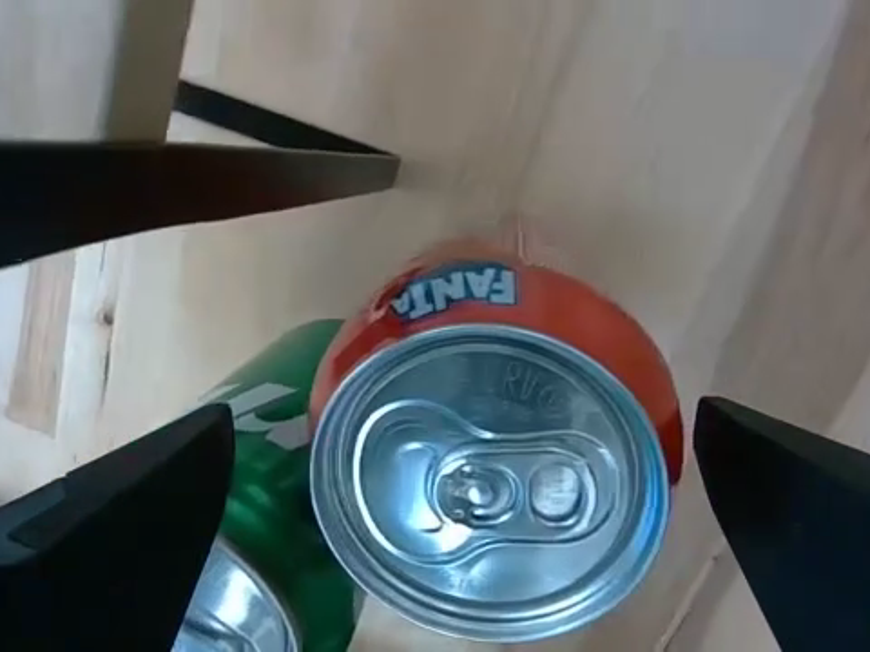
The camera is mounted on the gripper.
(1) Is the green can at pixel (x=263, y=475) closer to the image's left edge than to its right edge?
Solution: yes
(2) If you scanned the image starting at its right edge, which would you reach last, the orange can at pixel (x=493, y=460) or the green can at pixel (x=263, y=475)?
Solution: the green can
